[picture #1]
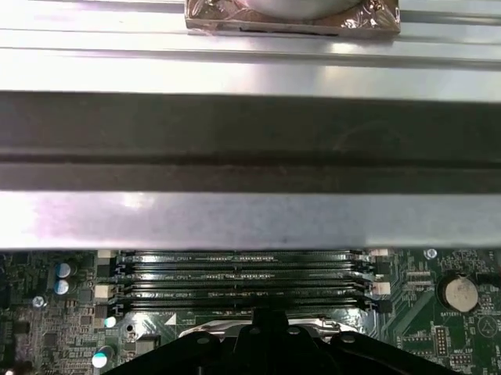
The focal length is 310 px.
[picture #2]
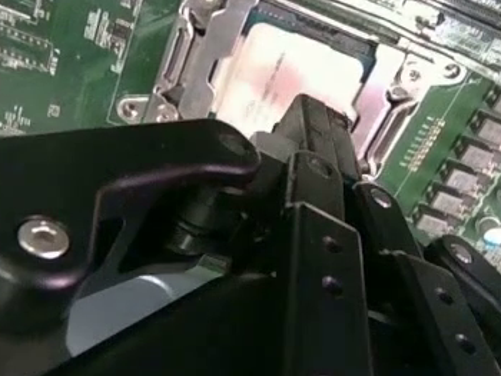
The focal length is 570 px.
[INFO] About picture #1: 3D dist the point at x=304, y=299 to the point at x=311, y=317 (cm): 1.1
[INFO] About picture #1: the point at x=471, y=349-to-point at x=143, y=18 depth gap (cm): 3.6
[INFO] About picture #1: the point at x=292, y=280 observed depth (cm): 18.2
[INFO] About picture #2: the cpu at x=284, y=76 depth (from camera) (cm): 18.2
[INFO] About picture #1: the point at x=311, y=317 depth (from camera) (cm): 18.0
